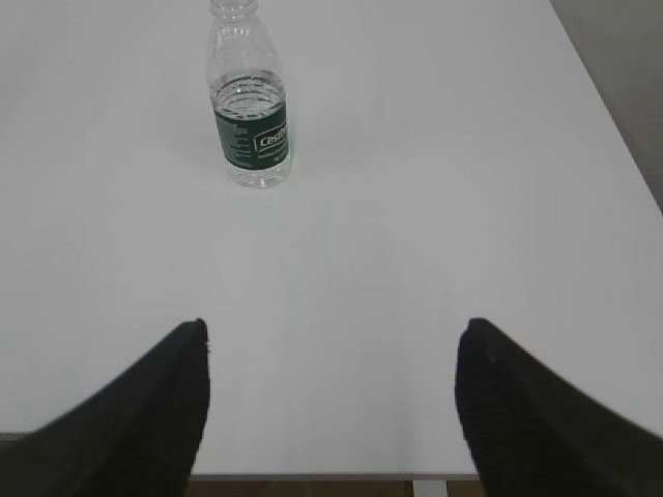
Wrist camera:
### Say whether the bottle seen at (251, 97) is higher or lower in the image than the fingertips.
higher

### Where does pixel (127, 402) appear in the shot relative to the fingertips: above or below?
below

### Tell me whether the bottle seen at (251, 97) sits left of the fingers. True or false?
true

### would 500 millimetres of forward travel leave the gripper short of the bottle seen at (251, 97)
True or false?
false

